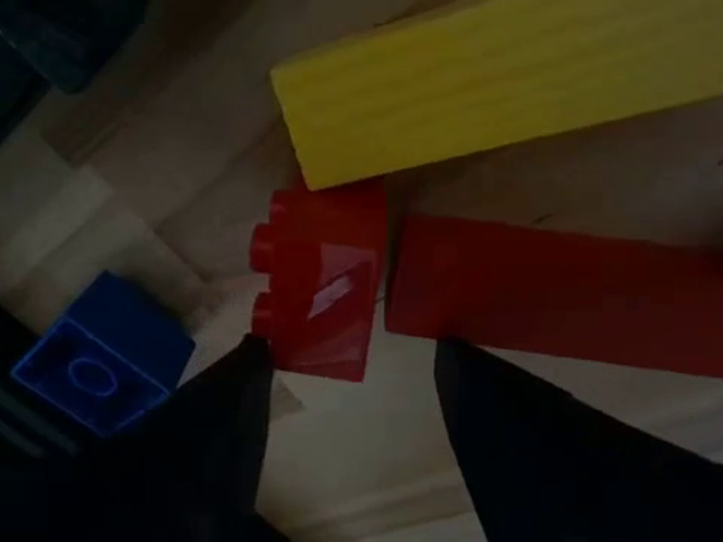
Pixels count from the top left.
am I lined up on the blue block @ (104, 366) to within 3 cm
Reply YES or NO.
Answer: NO
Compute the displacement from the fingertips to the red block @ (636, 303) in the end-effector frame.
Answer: 5.6 cm right; 1.6 cm up; 0.5 cm back
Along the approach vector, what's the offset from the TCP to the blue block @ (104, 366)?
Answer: approx. 0.9 cm
